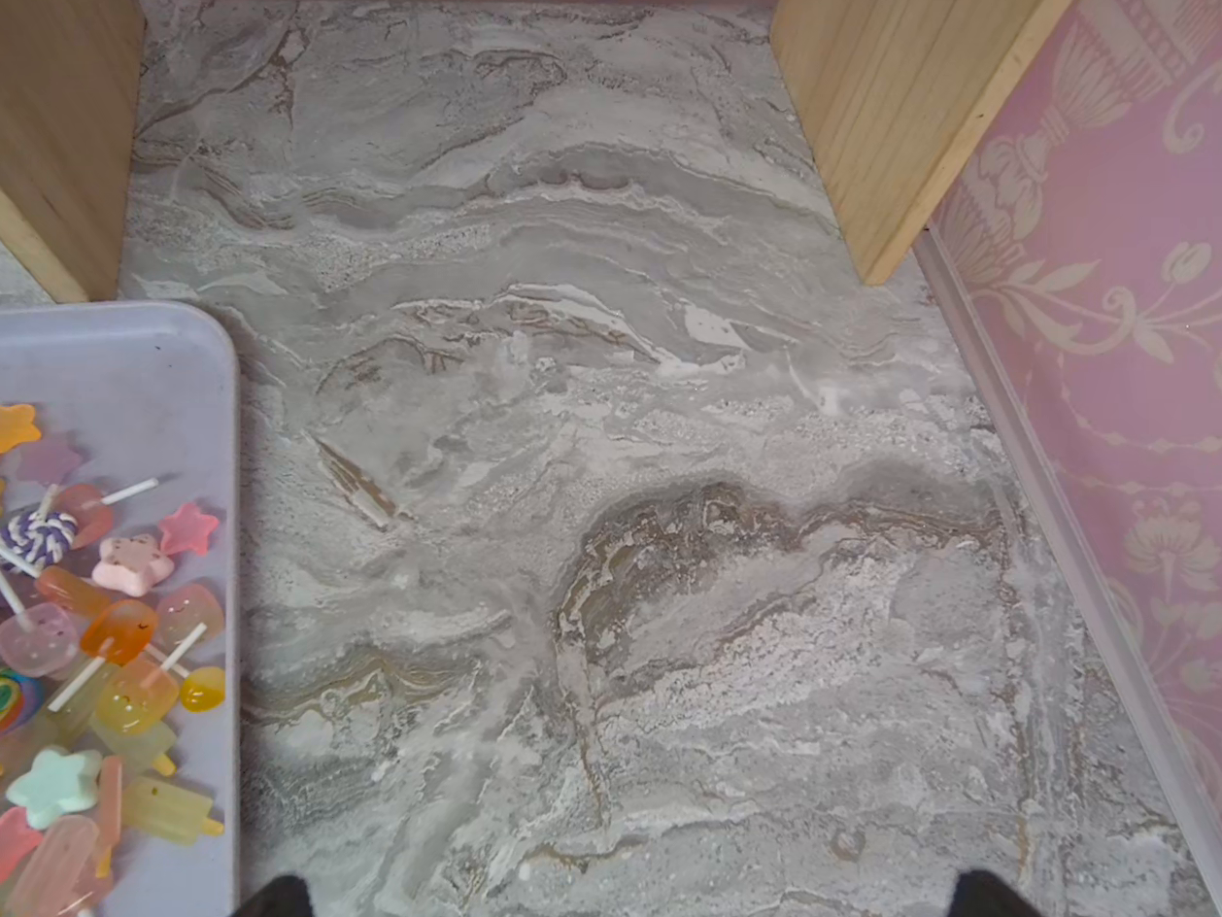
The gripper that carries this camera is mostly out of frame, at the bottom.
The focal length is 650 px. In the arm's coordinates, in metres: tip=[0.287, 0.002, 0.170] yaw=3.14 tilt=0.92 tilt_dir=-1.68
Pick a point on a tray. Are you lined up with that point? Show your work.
Tray: pixel (126, 374)
Spot straight below the gripper: (561, 890)
Error right in the picture ≈ -0.196 m
Error up in the picture ≈ 0.184 m
Picture right, in the arm's axes = (cos(yaw), sin(yaw)) = (cos(3.14), sin(3.14)) = (-1.000, 0.002)
Picture up, in the arm's axes = (-sin(yaw), cos(yaw)) = (-0.002, -1.000)
Move = error right × picture right + error up × picture up = -0.196 × (-1.000, 0.002) + 0.184 × (-0.002, -1.000) = (0.196, -0.184) m
Target = tip + move = (0.287, 0.002) + (0.196, -0.184) = (0.483, -0.182) m
Distance to move = √(0.196² + (-0.184)²) = 0.269 m
Lined up (within 0.02 m)? 0.269 ≥ 0.02, so no
